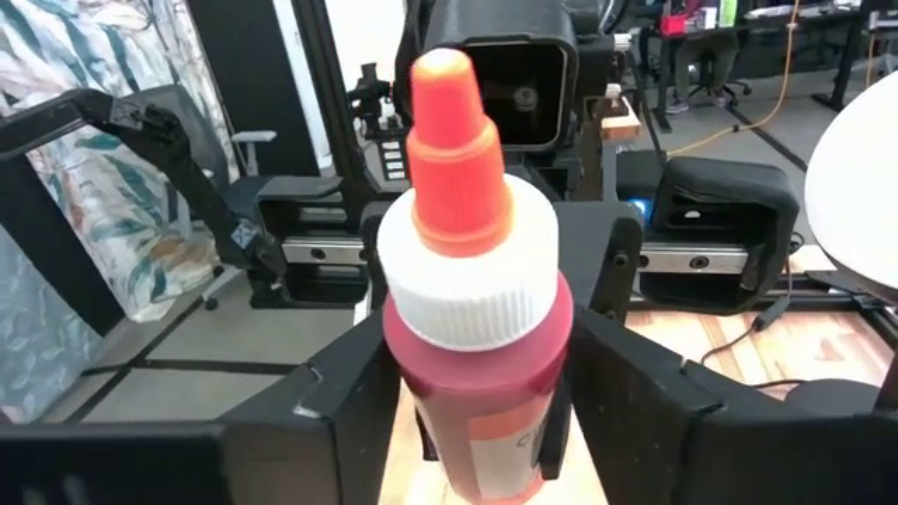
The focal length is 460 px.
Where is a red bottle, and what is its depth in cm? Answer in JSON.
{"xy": [479, 309], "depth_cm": 6.6}
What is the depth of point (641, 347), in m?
0.079
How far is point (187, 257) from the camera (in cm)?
290.7
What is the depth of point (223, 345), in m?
2.225
